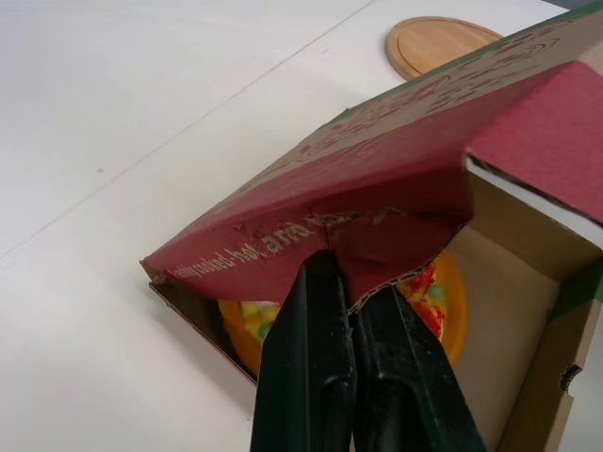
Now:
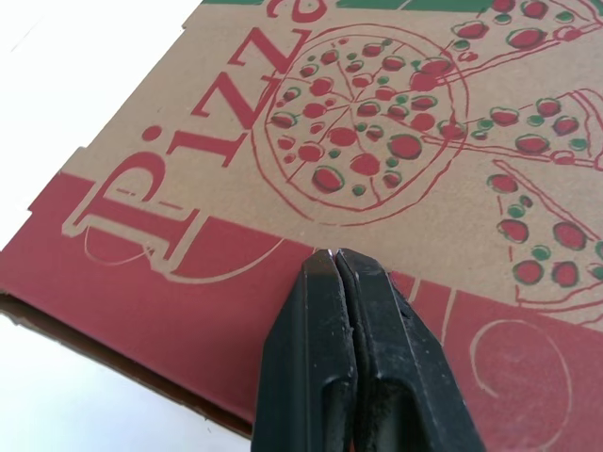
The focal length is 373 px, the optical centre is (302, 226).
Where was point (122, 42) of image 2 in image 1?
[253, 140]
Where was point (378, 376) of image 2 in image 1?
on the gripper
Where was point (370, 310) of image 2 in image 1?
on the gripper
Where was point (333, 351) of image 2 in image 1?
on the gripper
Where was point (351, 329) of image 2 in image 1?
on the gripper
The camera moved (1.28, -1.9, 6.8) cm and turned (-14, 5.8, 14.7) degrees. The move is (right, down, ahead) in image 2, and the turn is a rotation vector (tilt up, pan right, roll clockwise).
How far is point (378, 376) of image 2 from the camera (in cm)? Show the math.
In image 1: it moves with the camera, so can't triangulate
Estimated depth: about 5.7 cm
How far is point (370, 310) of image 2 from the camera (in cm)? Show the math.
In image 1: it moves with the camera, so can't triangulate
Estimated depth: about 6.8 cm
